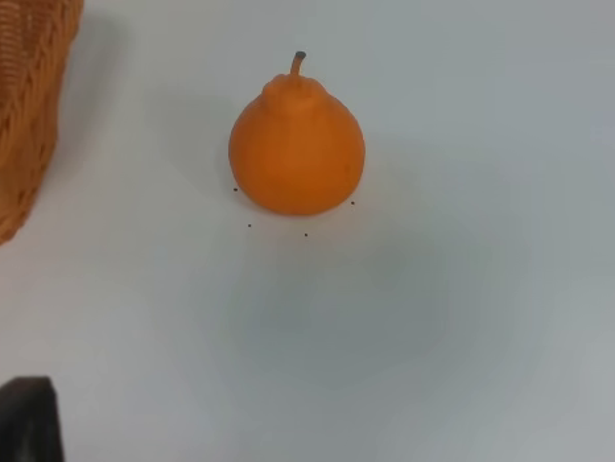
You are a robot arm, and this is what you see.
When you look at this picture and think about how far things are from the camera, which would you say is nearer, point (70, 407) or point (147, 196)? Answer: Point (70, 407) is nearer the lens.
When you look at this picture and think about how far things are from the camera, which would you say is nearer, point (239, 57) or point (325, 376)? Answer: Point (325, 376) is nearer the lens.
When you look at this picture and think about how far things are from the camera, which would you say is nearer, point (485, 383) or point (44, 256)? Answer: Point (485, 383) is nearer the lens.
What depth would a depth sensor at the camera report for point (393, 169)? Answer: It's 52.5 centimeters away.
